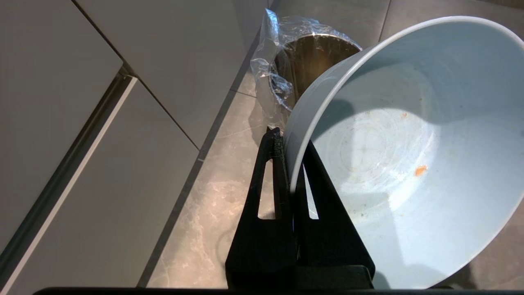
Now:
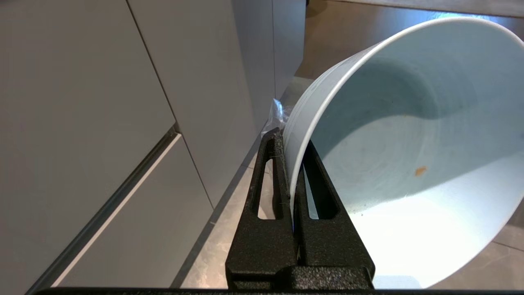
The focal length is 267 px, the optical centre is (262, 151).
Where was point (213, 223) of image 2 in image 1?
[201, 160]
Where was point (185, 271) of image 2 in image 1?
[177, 212]
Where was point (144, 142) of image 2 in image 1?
[78, 102]
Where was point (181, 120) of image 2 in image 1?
[130, 61]
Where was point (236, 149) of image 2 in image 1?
[219, 77]
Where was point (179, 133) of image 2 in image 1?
[134, 77]
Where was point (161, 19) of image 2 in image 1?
out of view
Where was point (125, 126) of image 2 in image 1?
[33, 87]
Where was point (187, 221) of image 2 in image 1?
[168, 173]
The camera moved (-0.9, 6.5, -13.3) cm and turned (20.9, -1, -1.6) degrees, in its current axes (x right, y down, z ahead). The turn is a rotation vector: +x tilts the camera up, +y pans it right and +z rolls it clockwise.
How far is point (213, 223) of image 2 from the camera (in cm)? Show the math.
Match in image 1: (201, 160)
Lens distortion: small
Corrected for the turn = (201, 160) rotated by (-20.9, 1, 1.6) degrees = (199, 261)
Parallax in y = 261 - 223 = 38 px
Pixels from centre = 261 - 151 = 110 px
Depth = (focal length * move down - pixels from centre * move ahead) / parallax = (267 * 6.5 - 110 * (-13.3)) / 38 = (1735.5 - (-1463)) / 38 = 3198.5 / 38 = 84.2 cm
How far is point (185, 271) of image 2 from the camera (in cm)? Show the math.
Match in image 1: (177, 212)
Lens distortion: small
Corrected for the turn = (177, 212) rotated by (-20.9, 1, 1.6) degrees = (165, 326)
Parallax in y = 326 - 271 = 55 px
Pixels from centre = 326 - 151 = 175 px
Depth = (focal length * move down - pixels from centre * move ahead) / parallax = (267 * 6.5 - 175 * (-13.3)) / 55 = (1735.5 - (-2327.5)) / 55 = 4063 / 55 = 73.9 cm
